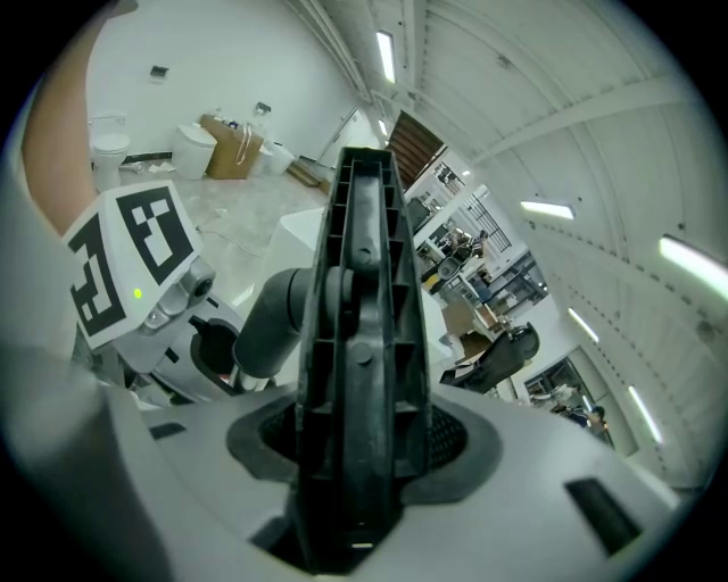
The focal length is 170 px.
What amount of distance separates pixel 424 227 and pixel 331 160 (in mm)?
3871

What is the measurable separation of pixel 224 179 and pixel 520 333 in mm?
3354

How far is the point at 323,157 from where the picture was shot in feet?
13.967

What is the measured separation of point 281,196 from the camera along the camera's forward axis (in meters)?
2.254

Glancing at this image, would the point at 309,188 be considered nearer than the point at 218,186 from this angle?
No

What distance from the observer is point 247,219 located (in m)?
1.474

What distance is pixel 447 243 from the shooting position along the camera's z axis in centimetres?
391.1

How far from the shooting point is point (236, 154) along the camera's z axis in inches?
55.95

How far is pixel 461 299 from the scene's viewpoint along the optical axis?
83.67 inches

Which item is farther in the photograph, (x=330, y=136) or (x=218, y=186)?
(x=330, y=136)

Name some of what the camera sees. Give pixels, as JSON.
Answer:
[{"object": "black floor nozzle", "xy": [357, 284]}]

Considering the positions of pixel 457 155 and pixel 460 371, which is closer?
pixel 460 371

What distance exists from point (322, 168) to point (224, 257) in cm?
483.0

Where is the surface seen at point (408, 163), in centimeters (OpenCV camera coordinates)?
(113.6, -342.8, 379.8)

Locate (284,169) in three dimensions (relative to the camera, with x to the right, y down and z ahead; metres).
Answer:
(-1.555, -2.399, 2.724)

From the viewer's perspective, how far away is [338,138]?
3.959 meters

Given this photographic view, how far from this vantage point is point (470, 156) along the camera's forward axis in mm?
2611

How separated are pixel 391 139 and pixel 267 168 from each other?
325.5 centimetres
